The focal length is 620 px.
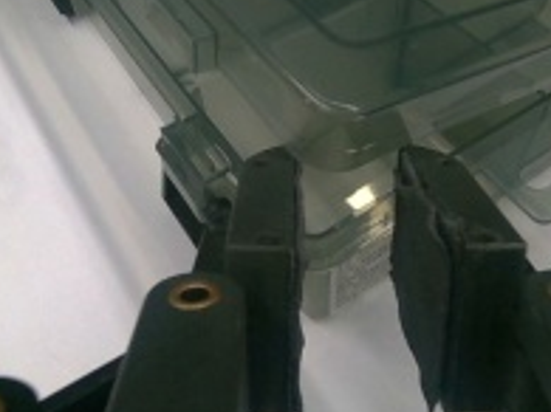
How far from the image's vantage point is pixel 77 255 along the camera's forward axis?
6.52 inches

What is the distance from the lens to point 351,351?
147 millimetres

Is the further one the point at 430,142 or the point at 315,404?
the point at 315,404

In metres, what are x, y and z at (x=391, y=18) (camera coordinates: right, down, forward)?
(0.028, -0.045, 0.142)

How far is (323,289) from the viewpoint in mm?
118

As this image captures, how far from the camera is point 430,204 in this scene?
0.264ft

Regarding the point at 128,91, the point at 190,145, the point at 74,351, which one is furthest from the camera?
the point at 128,91

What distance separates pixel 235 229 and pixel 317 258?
1.03 inches

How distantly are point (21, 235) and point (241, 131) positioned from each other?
8.6 cm

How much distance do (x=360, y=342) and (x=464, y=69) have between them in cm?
7.5

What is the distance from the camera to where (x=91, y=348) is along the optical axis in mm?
151

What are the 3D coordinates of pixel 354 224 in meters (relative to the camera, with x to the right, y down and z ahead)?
(0.013, 0.003, 0.098)

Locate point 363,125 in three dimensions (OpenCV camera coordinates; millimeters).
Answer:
(13, -12, 92)

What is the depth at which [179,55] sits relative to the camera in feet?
0.419

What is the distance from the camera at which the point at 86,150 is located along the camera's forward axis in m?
0.185

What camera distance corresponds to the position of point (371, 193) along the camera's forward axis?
97mm

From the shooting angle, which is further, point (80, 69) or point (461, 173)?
point (80, 69)

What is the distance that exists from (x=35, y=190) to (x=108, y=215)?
25mm

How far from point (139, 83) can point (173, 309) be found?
14.2cm

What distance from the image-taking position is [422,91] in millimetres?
94

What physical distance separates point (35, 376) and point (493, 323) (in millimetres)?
112

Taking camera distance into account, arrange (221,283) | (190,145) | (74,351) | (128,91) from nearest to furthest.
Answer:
(221,283), (190,145), (74,351), (128,91)

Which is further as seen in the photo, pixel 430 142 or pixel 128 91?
pixel 128 91
